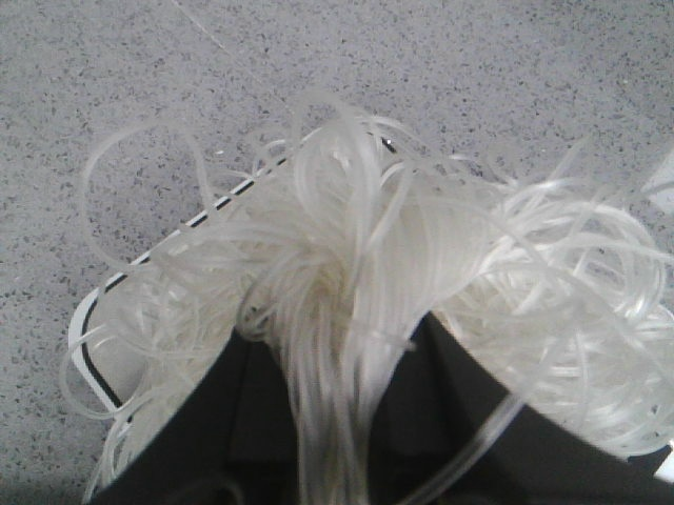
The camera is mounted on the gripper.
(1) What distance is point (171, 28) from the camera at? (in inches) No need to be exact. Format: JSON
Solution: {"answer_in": 10}
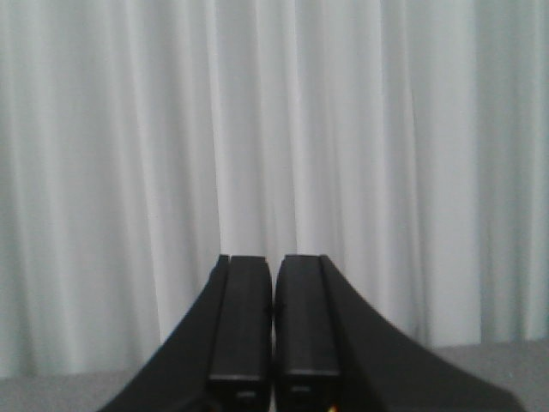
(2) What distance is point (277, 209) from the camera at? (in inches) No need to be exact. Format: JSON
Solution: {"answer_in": 29}
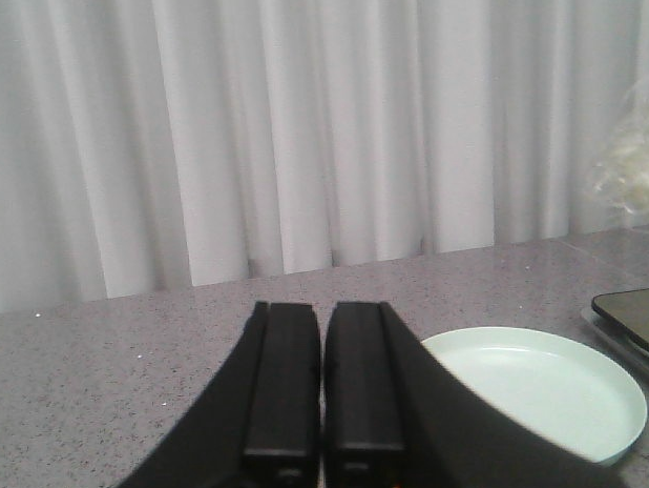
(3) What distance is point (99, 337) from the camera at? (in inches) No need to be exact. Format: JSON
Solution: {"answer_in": 24}
